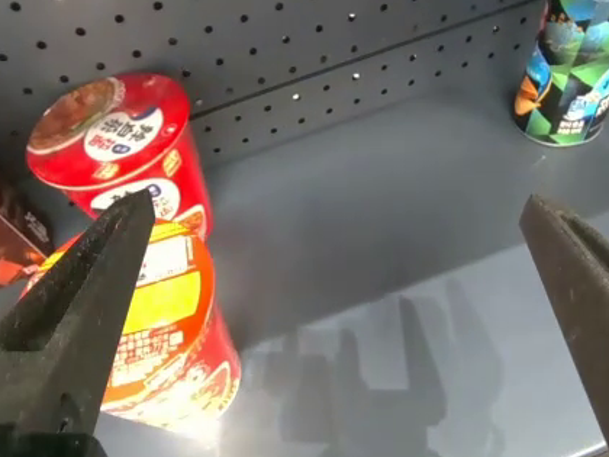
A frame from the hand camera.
Next: depth of pixel (280, 52) minus depth of pixel (65, 412). Measure in inches. Digits only.
11
How far away does pixel (412, 453) sit from the point where this was shot (inches)? Digits only.
10
Can you estimate how far pixel (267, 270) is from pixel (65, 412) (inches)? Digits only.
10
Find the distance between pixel (112, 52) and the camera. Measure in inches. Digits only.
12
What is the depth value of pixel (36, 367) (inches)? Digits only.
3
Range to pixel (255, 122) (inches)? Digits only.
15
